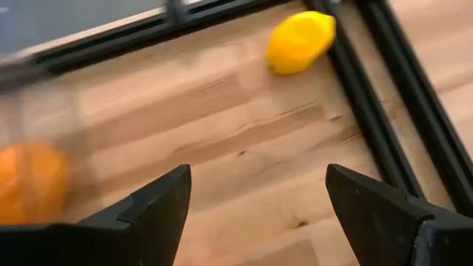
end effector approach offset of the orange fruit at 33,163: 7.9 cm
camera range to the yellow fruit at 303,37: 22.4 cm
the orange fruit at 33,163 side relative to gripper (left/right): Left
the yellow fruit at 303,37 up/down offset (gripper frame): 6.2 cm up
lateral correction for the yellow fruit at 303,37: Right
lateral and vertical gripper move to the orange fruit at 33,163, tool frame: 18.3 cm left and 3.6 cm down
